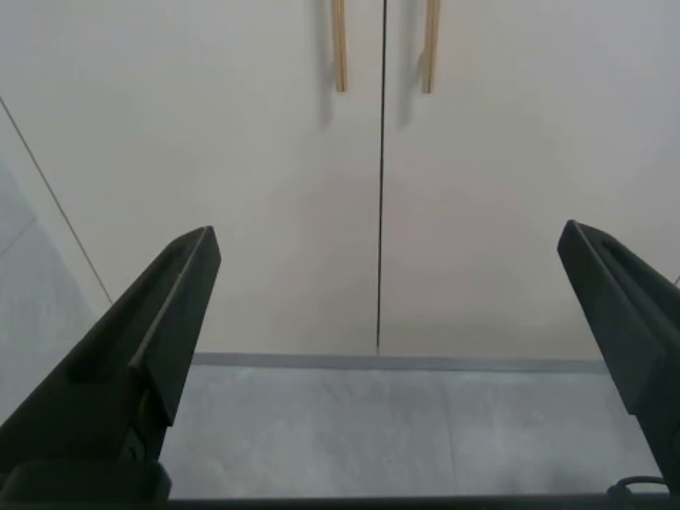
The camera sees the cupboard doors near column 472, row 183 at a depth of 51.4 centimetres.
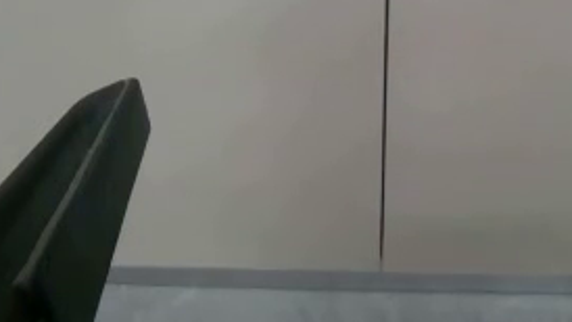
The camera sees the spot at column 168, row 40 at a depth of 53.9 centimetres.
